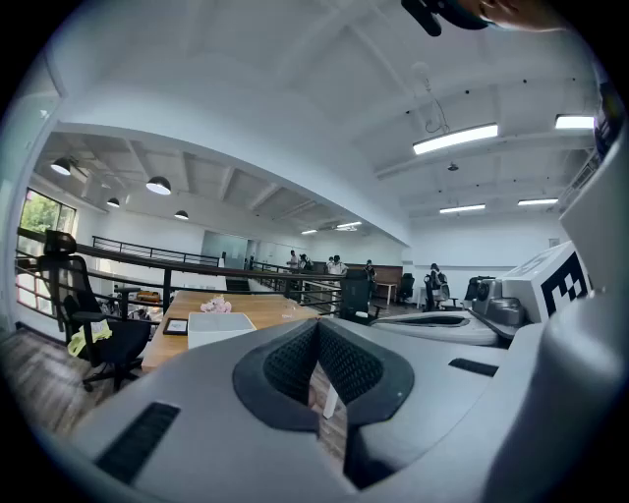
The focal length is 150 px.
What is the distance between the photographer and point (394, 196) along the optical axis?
435.6 centimetres

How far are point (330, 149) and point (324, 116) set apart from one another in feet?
2.072

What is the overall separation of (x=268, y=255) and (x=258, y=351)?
21.391 ft

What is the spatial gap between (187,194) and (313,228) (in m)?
5.612

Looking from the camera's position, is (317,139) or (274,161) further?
(317,139)

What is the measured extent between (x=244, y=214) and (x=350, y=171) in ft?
16.954

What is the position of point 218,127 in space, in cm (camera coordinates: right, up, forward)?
(-112.5, 141.6, 125.5)

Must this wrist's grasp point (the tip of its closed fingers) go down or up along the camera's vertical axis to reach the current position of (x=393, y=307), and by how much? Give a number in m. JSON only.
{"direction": "down", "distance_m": 2.042}

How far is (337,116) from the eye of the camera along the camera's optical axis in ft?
6.954

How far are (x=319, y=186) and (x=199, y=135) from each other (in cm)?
177.2

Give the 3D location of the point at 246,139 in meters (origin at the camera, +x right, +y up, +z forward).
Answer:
(-0.851, 1.350, 1.487)

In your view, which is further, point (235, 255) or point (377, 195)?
point (235, 255)

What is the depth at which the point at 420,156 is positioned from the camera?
2446 millimetres

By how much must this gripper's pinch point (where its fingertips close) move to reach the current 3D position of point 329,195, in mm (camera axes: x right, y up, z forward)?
(233, 952, 2293)

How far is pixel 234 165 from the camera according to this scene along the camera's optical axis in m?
1.529

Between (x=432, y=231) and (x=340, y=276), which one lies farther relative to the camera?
(x=432, y=231)

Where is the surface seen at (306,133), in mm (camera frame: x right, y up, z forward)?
(-153, 1921, 2103)

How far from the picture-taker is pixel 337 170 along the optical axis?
260.0 cm

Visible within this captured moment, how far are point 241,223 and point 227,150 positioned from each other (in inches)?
209.39

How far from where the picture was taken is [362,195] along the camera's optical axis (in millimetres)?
3133

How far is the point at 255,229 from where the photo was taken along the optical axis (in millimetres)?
6425

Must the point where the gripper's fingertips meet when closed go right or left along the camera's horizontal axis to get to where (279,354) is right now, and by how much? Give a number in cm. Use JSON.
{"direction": "left", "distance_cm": 2.6}

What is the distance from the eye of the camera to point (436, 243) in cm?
478.8

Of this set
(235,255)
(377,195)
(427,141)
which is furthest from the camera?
(235,255)

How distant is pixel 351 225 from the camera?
649.9 cm

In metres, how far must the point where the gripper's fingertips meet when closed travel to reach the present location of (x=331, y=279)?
2.321

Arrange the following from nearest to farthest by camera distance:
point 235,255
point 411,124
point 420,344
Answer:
point 420,344 → point 411,124 → point 235,255
